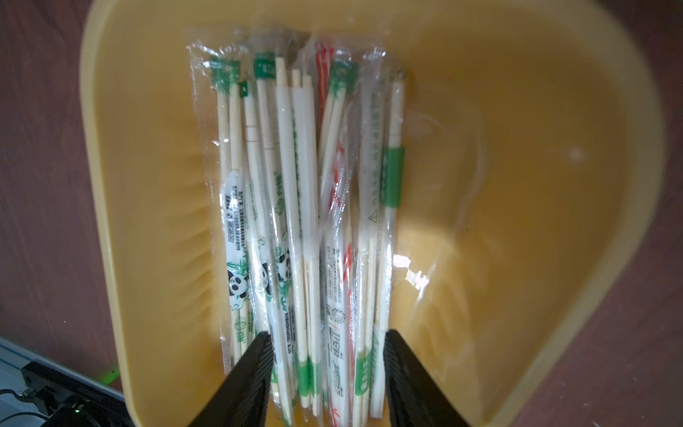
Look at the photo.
### Out of the point at (584, 394) and the point at (220, 356), which one is the farther away?
the point at (220, 356)

### Out of the point at (608, 400) and the point at (202, 57), which one is the farther away?
the point at (608, 400)

### Out of the point at (338, 117) and the point at (439, 307), which one is the farther away?
the point at (439, 307)

### I'm checking: the point at (294, 219) further than 7 cm from the camera? (Y/N)
Y

### how far apart the point at (220, 356) and the point at (439, 307)
approximately 16.6 cm

